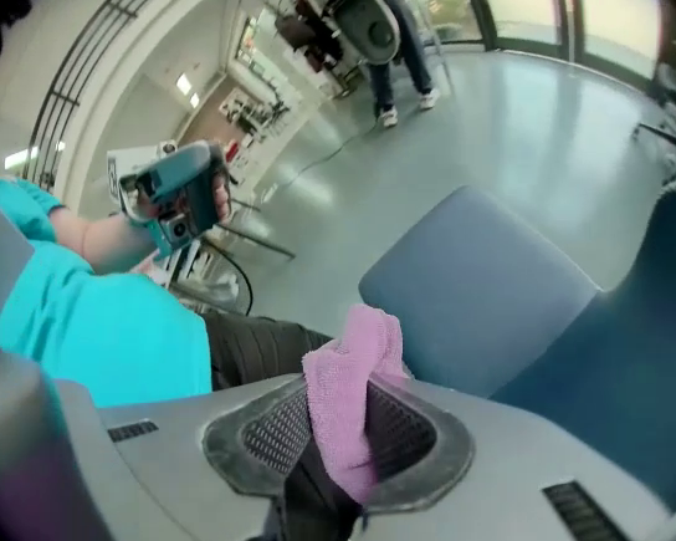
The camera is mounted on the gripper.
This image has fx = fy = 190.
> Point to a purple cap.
I can't answer that: there isn't a purple cap in the photo.
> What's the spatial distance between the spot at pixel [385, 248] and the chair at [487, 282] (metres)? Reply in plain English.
My estimate is 0.68 m.
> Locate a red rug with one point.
No red rug in view, so I can't say.
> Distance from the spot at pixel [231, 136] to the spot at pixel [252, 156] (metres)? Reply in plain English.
0.74 m
